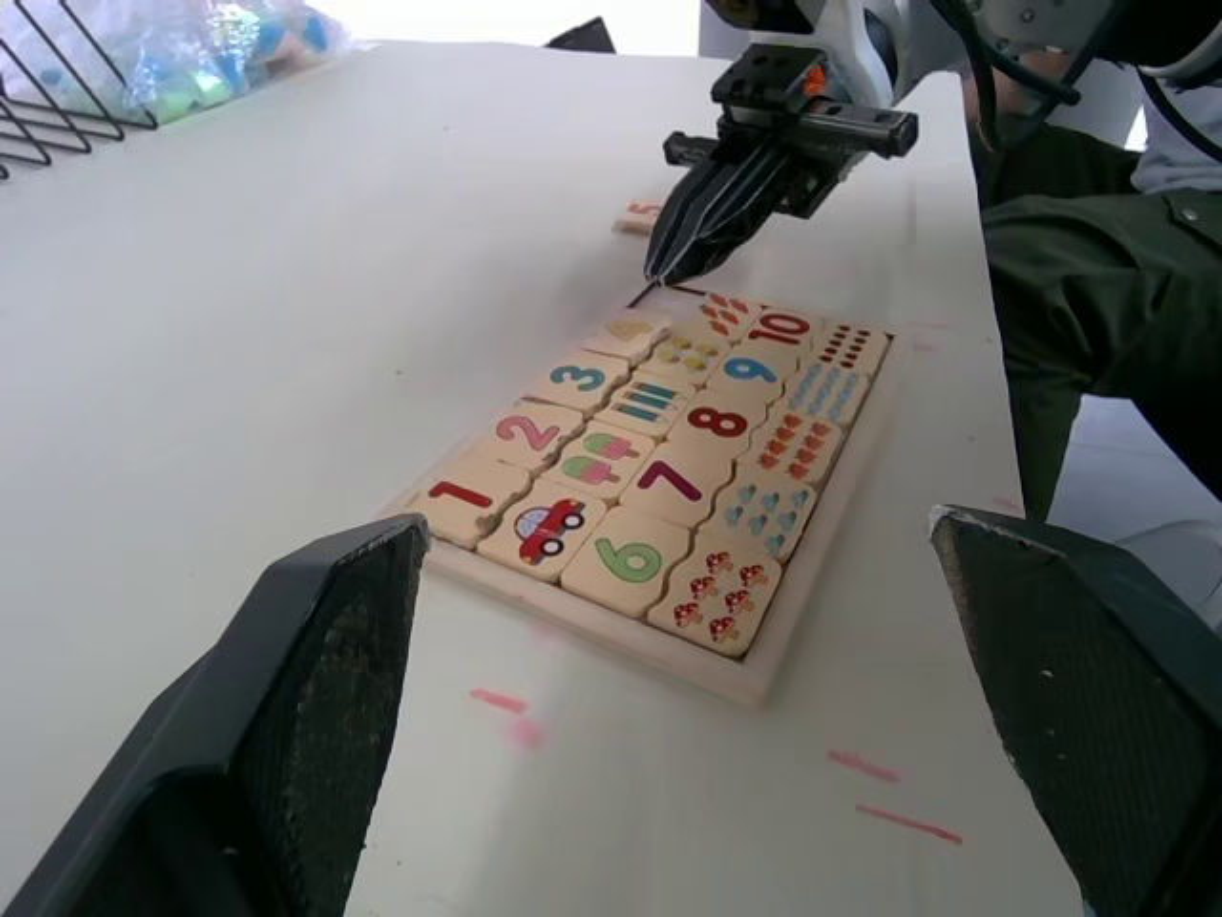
1. Quick check: the tile at pixel (617,572) wider than 4 cm? Write 1 for yes and 0 for no.
0
2. Straight-line distance, the tile at pixel (617,572) to the board at pixel (663,520)?
about 2.5 cm
